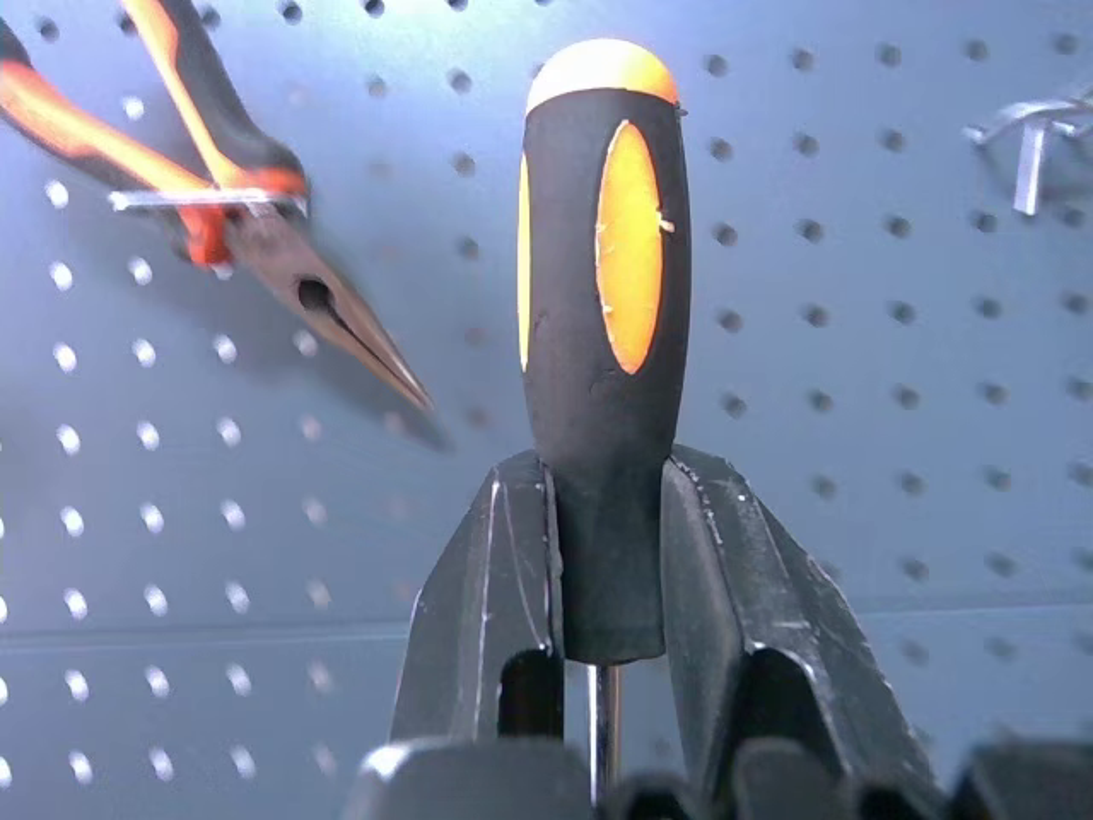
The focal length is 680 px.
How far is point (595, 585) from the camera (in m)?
0.09
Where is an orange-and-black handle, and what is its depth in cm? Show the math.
Position in the image: (605, 212)
Endpoints: (603, 40), (603, 663)
Apparent size = 663 - 40 = 623 px
Actual size: about 8.3 cm
Depth = focal length * actual size / apparent size = 680 * 8.3 / 623 = 9.1 cm
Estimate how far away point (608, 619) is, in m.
0.09
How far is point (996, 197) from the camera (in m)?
0.20
